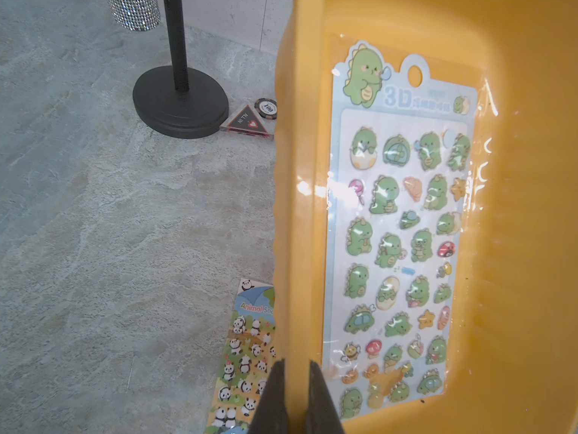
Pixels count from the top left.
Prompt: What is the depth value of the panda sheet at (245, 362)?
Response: 20.8 centimetres

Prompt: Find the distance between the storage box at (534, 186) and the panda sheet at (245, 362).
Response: 23.2 centimetres

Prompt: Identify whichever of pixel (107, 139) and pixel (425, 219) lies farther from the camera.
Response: pixel (107, 139)

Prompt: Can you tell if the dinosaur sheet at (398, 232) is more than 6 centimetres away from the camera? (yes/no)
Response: yes

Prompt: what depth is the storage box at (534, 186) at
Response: 14.4 centimetres

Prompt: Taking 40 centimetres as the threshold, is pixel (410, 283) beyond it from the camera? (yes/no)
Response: no

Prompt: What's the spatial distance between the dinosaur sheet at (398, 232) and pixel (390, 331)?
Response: 6.2 centimetres

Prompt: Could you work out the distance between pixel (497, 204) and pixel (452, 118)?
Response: 6.3 centimetres

